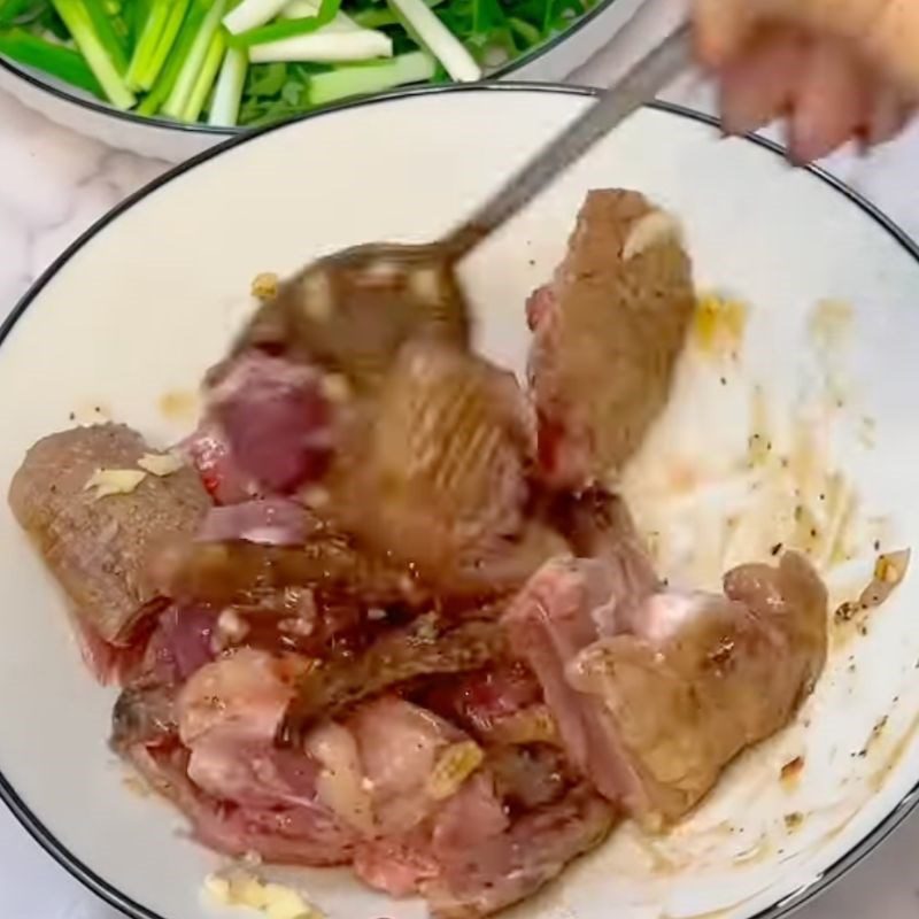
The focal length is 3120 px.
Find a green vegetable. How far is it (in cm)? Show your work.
Pixel: (370, 77)
Edges: (309, 92), (434, 63)
Apparent span = √((434 - 309)² + (92 - 63)²) = 128 px
Actual span ≈ 3.5 cm
Depth = focal length · actual span / apparent span = 3120 · 3.5 / 128 = 85.3 cm
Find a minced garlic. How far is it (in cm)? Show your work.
Pixel: (114, 481)
Edges: (83, 487), (146, 476)
Apparent span = √((146 - 83)² + (487 - 476)²) = 64 px
Actual span ≈ 1.6 cm
Depth = focal length · actual span / apparent span = 3120 · 1.6 / 64 = 78.0 cm
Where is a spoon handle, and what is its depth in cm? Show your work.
Pixel: (574, 140)
Edges: (448, 251), (689, 37)
Apparent span = √((689 - 448)² + (251 - 37)²) = 322 px
Actual span ≈ 7.4 cm
Depth = focal length · actual span / apparent span = 3120 · 7.4 / 322 = 71.7 cm
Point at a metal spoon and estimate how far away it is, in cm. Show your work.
Pixel: (423, 276)
Edges: (237, 348), (688, 59)
Apparent span = √((688 - 237)² + (348 - 59)²) = 536 px
Actual span ≈ 12.3 cm
Depth = focal length · actual span / apparent span = 3120 · 12.3 / 536 = 71.6 cm
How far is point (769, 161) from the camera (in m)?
0.77
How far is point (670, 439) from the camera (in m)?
0.77
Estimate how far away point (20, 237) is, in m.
0.87
